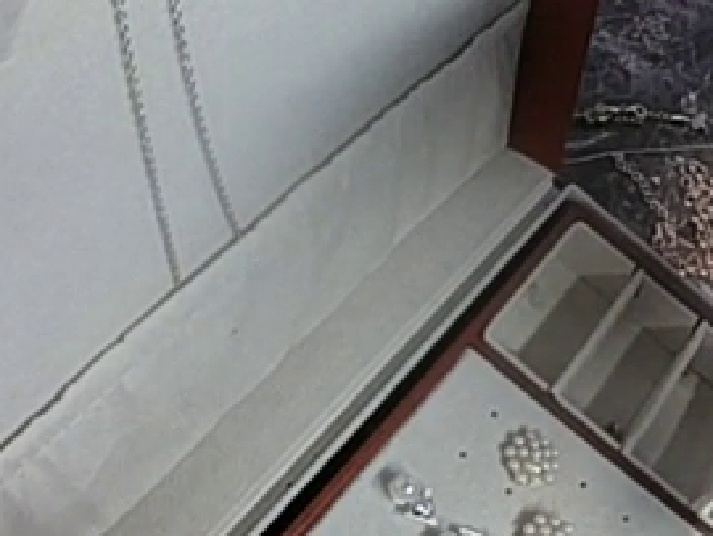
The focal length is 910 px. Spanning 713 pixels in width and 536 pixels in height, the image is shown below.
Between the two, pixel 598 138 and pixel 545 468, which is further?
pixel 598 138

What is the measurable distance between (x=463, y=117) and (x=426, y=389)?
0.072 m

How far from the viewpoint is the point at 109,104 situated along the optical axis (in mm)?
129

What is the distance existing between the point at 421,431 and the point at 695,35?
29.3 cm

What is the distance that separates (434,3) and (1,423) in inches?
4.89

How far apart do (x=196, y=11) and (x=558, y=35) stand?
0.133m

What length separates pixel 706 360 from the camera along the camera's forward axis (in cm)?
26.1

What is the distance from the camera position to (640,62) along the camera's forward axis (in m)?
0.395

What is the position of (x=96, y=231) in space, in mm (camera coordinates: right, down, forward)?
(-42, -6, 142)

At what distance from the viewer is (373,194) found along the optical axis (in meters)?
0.214

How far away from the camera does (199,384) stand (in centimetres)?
19.3

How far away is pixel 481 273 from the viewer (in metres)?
0.246

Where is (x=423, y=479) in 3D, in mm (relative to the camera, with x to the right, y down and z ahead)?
(15, 51, 213)

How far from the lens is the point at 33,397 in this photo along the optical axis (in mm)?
151

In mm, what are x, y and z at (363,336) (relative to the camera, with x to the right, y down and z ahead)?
(2, 17, 229)

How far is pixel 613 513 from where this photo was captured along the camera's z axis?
218mm

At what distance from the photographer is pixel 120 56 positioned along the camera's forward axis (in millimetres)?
126

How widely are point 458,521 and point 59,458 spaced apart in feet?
0.314

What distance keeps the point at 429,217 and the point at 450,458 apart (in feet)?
0.228

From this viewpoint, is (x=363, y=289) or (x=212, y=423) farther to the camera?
(x=363, y=289)

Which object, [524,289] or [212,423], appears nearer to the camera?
[212,423]

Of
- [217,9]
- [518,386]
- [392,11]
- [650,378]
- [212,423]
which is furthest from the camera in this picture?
[650,378]

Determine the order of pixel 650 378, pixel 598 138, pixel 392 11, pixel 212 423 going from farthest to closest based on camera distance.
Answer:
pixel 598 138 > pixel 650 378 > pixel 212 423 > pixel 392 11
